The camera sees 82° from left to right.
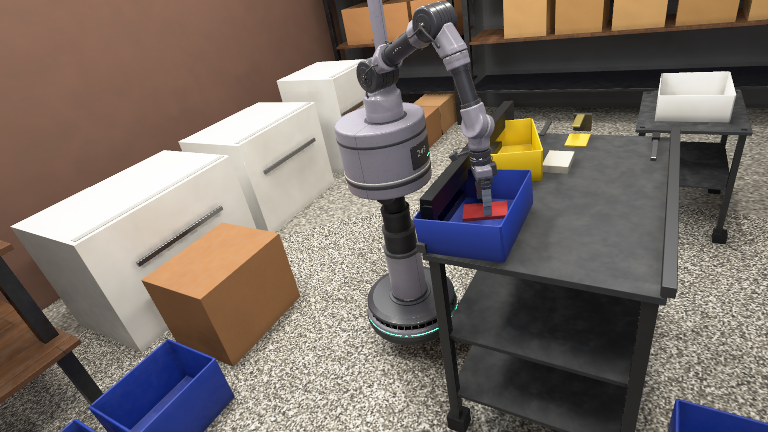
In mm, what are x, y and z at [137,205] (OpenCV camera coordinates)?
(-1293, -55, 2338)

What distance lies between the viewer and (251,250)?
2292 millimetres

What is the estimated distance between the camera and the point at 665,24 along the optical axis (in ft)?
11.29

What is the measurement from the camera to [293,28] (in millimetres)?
4630

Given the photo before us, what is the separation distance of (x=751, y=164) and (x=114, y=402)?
3982 mm

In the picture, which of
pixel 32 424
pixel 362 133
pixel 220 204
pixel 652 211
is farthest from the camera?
pixel 220 204

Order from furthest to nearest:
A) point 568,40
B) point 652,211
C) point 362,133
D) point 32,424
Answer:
point 568,40, point 32,424, point 362,133, point 652,211

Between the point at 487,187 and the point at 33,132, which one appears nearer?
the point at 487,187

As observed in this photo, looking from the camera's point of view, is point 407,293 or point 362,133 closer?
point 362,133

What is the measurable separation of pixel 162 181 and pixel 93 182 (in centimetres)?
92.5

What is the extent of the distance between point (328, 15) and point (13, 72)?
2.85 meters

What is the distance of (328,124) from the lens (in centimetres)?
380.8

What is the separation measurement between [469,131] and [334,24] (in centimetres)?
444.8

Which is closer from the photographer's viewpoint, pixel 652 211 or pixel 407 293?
pixel 652 211

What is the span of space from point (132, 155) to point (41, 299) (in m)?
1.15

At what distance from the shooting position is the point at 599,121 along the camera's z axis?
159.87 inches

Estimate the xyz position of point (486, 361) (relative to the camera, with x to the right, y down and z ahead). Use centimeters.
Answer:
(39.9, 56.6, 173.6)

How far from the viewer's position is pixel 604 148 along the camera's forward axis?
170.6 centimetres

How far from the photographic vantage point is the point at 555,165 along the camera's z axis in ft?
5.22

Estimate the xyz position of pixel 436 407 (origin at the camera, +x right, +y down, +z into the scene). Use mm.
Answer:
(218, 794, 1849)

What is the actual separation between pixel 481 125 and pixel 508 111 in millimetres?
619

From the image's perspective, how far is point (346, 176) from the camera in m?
1.72

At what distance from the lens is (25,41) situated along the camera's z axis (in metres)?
2.70
